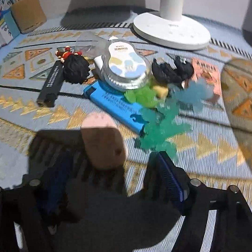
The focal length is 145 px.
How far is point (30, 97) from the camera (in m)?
0.18
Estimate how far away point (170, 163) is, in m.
0.10
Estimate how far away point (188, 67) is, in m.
0.13
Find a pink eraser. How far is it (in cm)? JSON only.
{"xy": [103, 142], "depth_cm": 12.4}
